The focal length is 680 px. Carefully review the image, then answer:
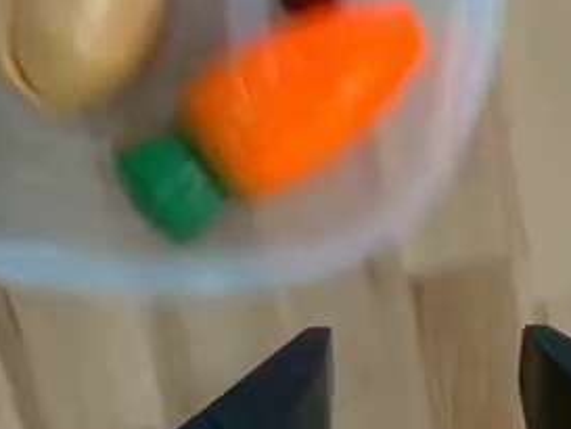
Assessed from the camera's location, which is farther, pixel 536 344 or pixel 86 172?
pixel 86 172

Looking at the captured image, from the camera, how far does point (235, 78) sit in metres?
0.182

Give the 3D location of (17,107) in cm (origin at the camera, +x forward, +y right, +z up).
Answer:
(21.8, -8.0, 3.2)

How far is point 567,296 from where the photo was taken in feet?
0.783

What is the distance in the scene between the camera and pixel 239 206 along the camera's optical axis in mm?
225

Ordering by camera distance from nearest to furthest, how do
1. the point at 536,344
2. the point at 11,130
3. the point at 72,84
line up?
1. the point at 536,344
2. the point at 72,84
3. the point at 11,130

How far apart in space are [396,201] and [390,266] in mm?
22

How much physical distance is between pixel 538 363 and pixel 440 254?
5.60 inches

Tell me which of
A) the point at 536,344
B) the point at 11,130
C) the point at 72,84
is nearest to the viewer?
the point at 536,344

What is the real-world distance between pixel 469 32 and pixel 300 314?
11.1cm

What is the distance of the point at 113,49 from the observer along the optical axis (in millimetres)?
177

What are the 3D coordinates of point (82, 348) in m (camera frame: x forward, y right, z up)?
(0.229, -0.065, -0.044)

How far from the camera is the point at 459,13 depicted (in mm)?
223

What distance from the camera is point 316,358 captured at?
0.091m

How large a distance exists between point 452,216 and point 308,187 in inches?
2.01

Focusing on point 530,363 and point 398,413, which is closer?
point 530,363

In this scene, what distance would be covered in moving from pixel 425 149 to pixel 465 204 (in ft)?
0.078

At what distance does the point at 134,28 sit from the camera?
178 mm

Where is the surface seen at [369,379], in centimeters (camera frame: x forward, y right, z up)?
(23.7, 3.0, -5.8)

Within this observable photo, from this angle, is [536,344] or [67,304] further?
[67,304]

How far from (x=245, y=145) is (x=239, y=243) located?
2.09 inches

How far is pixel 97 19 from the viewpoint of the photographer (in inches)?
6.75

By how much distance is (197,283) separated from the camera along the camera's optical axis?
228 millimetres
